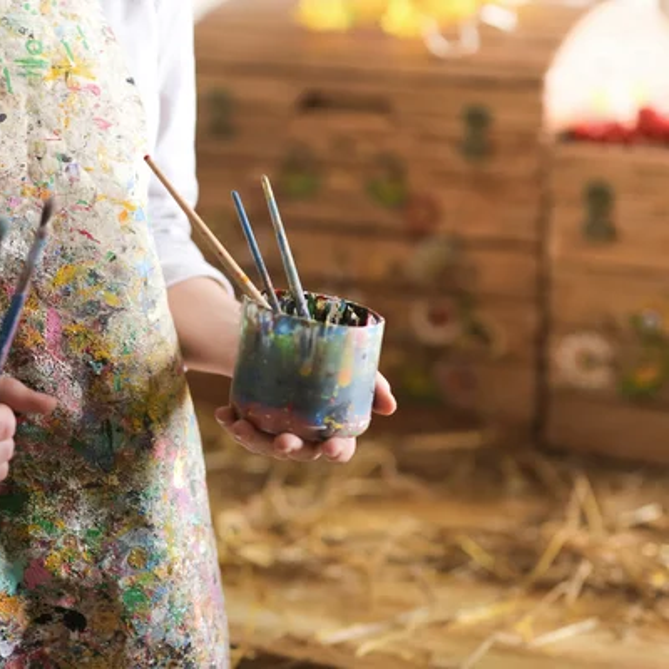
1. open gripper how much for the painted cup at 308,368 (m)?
0.084 meters
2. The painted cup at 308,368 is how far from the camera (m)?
1.008 meters
